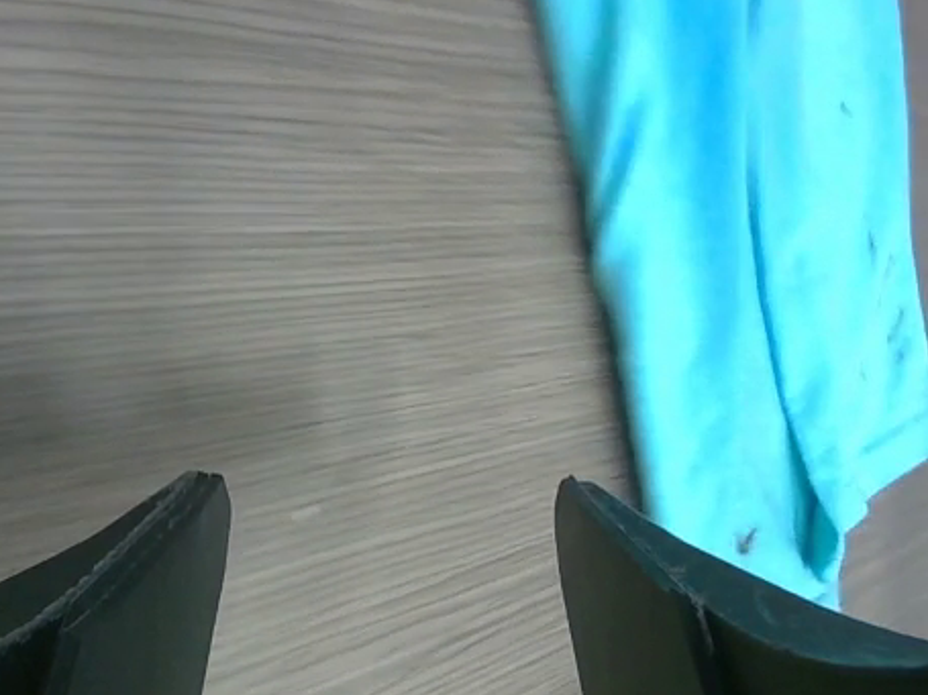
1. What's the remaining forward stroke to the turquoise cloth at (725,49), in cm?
Close to 13.9 cm.
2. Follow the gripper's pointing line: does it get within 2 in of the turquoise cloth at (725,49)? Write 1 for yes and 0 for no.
0
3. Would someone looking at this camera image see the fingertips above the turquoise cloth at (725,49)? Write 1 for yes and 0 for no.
0.
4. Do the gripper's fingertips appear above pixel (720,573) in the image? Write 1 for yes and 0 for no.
1.
